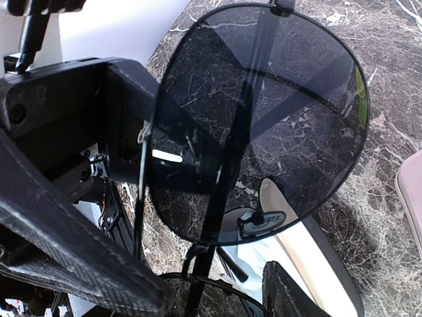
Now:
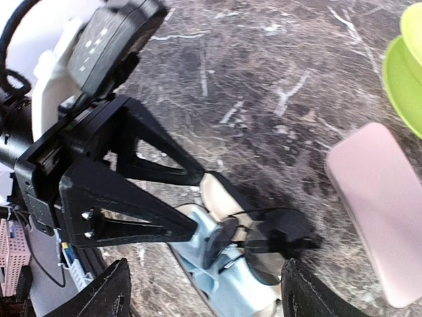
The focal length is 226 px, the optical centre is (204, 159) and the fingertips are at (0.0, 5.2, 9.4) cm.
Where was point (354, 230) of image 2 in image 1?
[416, 252]
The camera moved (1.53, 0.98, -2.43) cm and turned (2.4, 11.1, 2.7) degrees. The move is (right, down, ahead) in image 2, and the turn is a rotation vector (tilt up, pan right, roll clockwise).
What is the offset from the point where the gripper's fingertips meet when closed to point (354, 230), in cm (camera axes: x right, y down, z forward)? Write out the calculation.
Same point in image 1: (416, 252)
Lens distortion: too large to triangulate
Depth by eye ≈ 17.7 cm
Right of the camera ≈ 14.4 cm
Down from the camera ≈ 6.8 cm
Offset = (right, down, depth) - fingertips = (14.4, 6.8, 17.7) - (0.0, 5.2, 9.4) = (14.4, 1.6, 8.3) cm
Between the fingers? no
